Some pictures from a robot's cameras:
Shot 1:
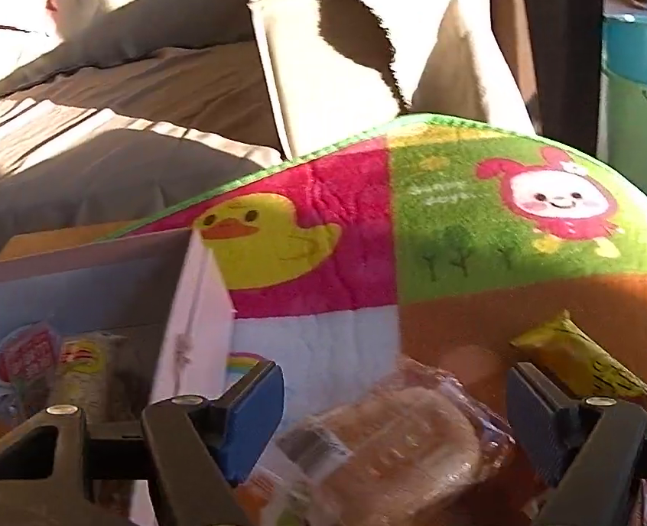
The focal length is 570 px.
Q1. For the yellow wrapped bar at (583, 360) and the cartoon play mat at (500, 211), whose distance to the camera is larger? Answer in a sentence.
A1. For the yellow wrapped bar at (583, 360) versus the cartoon play mat at (500, 211), the deeper object is the cartoon play mat.

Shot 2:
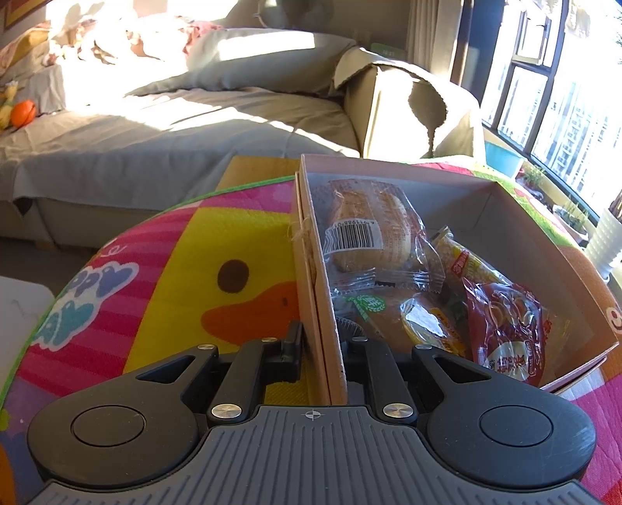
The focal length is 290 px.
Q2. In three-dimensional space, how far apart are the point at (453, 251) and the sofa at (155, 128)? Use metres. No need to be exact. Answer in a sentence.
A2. In the real scene, the point at (453, 251) and the sofa at (155, 128) are separated by 0.77 m, point to point.

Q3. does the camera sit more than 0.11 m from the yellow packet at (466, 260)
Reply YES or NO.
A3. YES

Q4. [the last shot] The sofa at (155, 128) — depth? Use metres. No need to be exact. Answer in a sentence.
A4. The estimated depth of the sofa at (155, 128) from the camera is 0.64 m.

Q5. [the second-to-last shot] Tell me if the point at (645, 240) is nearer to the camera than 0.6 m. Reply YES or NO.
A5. YES

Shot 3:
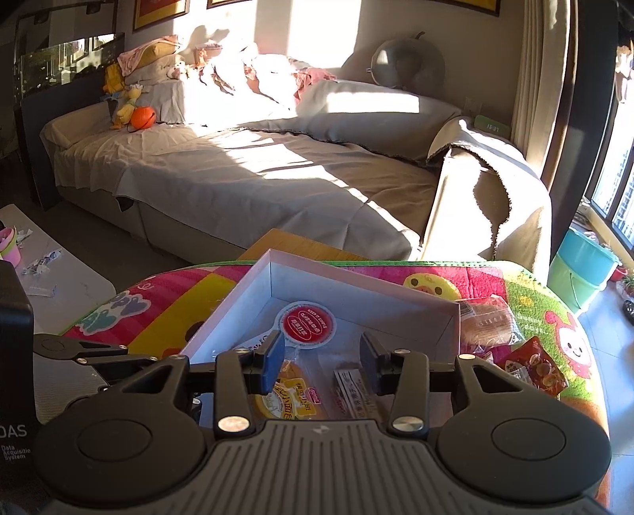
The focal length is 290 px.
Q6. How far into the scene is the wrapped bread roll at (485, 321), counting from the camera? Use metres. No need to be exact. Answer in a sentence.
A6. In this image, the depth of the wrapped bread roll at (485, 321) is roughly 0.29 m.

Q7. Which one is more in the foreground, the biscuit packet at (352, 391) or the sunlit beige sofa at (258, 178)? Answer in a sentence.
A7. Between the sunlit beige sofa at (258, 178) and the biscuit packet at (352, 391), the nearer to the camera turns out to be the biscuit packet.

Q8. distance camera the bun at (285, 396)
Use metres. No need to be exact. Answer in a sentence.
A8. The bun at (285, 396) appears at a camera distance of 0.21 m.

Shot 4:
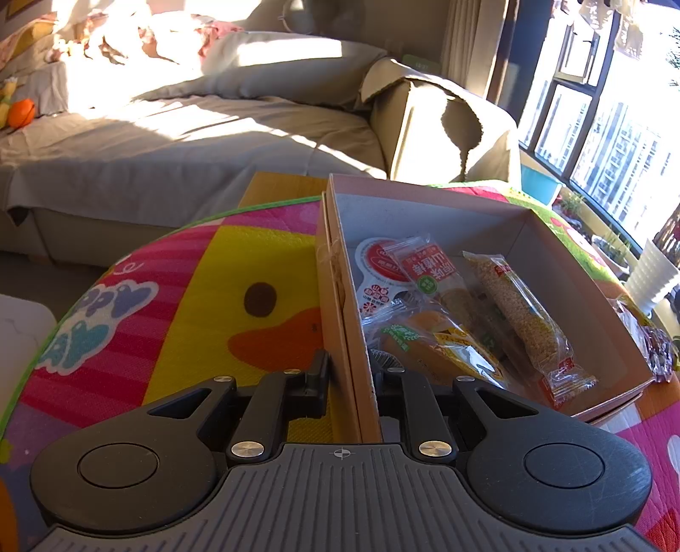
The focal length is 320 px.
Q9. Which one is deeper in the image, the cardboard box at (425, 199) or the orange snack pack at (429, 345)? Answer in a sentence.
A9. Of the orange snack pack at (429, 345) and the cardboard box at (425, 199), the one sitting further away is the cardboard box.

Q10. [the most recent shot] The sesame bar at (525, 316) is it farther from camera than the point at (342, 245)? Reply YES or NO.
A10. YES

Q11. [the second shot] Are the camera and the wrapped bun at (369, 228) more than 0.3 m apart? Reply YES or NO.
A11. NO

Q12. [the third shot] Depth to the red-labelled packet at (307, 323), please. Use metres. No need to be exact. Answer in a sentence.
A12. The red-labelled packet at (307, 323) has a depth from the camera of 0.29 m.

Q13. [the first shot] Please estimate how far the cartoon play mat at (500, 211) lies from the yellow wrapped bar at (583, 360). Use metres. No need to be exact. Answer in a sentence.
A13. The vector from the cartoon play mat at (500, 211) to the yellow wrapped bar at (583, 360) has a length of 0.15 m.

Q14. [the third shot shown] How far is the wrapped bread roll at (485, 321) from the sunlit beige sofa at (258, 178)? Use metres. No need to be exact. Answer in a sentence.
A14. Going straight from the wrapped bread roll at (485, 321) to the sunlit beige sofa at (258, 178) covers 0.72 m.

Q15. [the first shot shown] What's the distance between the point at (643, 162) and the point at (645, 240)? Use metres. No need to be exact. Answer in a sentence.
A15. The actual distance between the point at (643, 162) and the point at (645, 240) is close to 1.06 m.

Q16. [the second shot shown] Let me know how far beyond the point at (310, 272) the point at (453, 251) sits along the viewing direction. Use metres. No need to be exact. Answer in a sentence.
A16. The point at (453, 251) sits deeper in the scene than the point at (310, 272), by 0.04 m.

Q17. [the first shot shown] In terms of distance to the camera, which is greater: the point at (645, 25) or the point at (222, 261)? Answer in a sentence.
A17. Comparing the point at (645, 25) with the point at (222, 261), the object at greater depth is the point at (645, 25).

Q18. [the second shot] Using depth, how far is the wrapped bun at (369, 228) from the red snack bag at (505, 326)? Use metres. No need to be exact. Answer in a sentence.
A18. The distance from the wrapped bun at (369, 228) to the red snack bag at (505, 326) is 0.10 m.

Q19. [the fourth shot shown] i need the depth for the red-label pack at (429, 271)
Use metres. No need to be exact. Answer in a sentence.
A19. The red-label pack at (429, 271) lies at roughly 0.22 m from the camera.

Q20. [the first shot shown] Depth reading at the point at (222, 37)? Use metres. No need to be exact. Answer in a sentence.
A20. In camera coordinates, the point at (222, 37) has a depth of 1.20 m.

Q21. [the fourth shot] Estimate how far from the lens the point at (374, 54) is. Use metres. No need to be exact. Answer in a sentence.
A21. In camera coordinates, the point at (374, 54) has a depth of 0.96 m.

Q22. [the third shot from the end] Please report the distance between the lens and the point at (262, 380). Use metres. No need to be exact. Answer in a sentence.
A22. The point at (262, 380) sits 0.08 m from the camera.

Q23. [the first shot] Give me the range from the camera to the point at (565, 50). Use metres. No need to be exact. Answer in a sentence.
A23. The distance from the camera to the point at (565, 50) comes out to 1.11 m.

